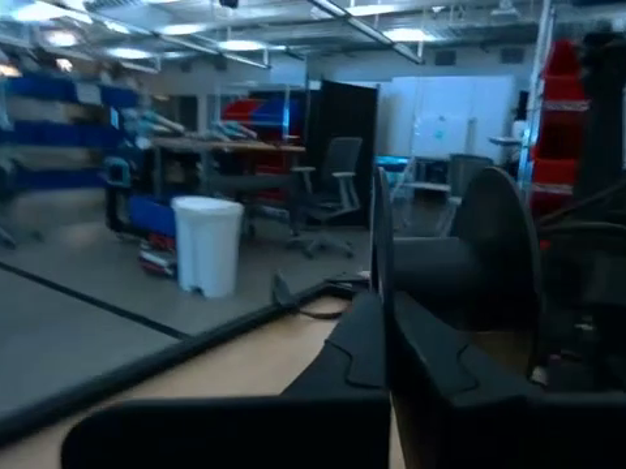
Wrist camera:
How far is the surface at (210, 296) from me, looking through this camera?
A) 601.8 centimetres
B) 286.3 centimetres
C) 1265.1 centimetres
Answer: B
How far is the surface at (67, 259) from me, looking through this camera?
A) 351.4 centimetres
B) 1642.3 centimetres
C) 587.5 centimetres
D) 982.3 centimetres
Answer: A
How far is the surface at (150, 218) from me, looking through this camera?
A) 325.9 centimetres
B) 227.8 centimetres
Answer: A
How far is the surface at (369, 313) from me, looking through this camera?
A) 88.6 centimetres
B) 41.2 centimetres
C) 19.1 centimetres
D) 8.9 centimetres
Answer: D
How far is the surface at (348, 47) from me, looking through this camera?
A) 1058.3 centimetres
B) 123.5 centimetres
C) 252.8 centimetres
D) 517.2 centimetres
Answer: D
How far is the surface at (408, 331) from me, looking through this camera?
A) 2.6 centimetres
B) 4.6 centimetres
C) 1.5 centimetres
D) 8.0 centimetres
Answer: D
